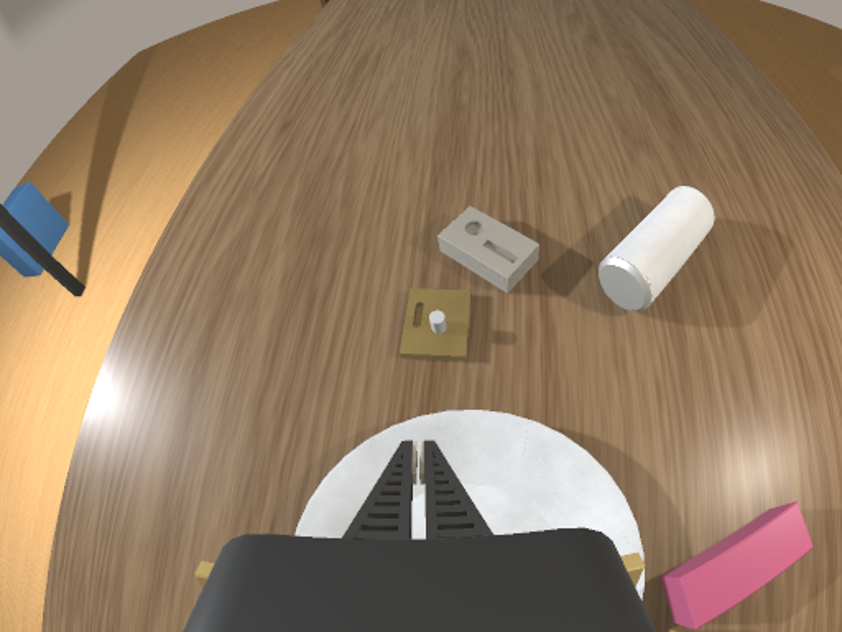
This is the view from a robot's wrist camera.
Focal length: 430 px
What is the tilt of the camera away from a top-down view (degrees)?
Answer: ~32 deg
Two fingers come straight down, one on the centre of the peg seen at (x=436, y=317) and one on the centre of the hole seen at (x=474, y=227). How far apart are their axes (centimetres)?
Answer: ~10 cm
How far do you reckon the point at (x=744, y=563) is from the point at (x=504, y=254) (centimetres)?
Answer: ~31 cm
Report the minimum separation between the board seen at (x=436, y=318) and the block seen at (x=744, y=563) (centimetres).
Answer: ~22 cm
